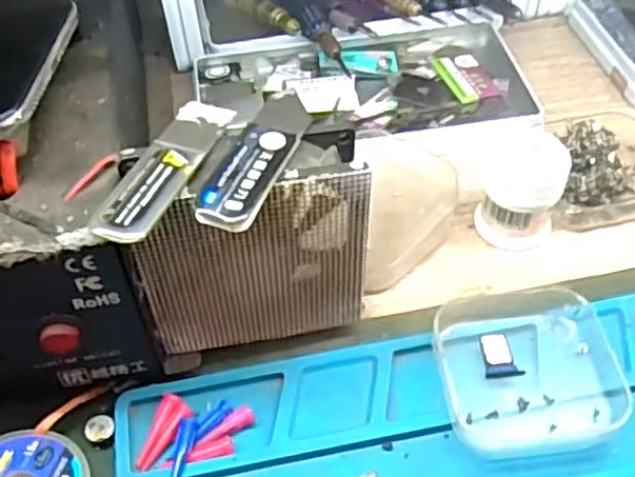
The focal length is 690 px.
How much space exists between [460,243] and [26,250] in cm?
19.1

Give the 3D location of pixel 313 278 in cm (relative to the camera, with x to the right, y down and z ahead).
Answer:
(-0.2, 1.6, 26.4)

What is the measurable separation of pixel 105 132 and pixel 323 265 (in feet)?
0.30

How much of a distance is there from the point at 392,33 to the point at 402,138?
0.356ft

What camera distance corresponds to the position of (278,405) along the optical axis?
0.26 meters

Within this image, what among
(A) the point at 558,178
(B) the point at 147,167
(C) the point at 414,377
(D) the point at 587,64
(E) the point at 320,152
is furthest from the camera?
(D) the point at 587,64

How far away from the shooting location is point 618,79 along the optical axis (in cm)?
38.6

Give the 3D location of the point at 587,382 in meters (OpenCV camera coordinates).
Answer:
(0.102, 0.054, 0.256)

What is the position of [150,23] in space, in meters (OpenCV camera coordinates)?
(-0.098, -0.125, 0.415)

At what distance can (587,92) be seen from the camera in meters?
0.39

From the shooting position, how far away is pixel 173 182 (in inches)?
8.44

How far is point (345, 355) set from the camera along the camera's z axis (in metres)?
0.27

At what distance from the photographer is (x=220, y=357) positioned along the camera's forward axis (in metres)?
0.27

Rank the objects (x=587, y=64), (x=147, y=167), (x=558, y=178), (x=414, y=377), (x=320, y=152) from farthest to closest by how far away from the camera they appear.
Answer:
1. (x=587, y=64)
2. (x=558, y=178)
3. (x=414, y=377)
4. (x=320, y=152)
5. (x=147, y=167)

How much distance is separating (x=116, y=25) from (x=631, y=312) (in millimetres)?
298

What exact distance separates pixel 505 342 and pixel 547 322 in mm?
22

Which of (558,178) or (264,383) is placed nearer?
(264,383)

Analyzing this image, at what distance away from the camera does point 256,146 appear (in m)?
0.22

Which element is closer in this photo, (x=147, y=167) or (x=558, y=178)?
(x=147, y=167)

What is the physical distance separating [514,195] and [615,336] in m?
0.07

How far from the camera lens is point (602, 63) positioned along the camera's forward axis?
39.9 cm

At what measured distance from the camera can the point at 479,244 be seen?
1.043 ft

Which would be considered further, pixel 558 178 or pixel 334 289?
pixel 558 178
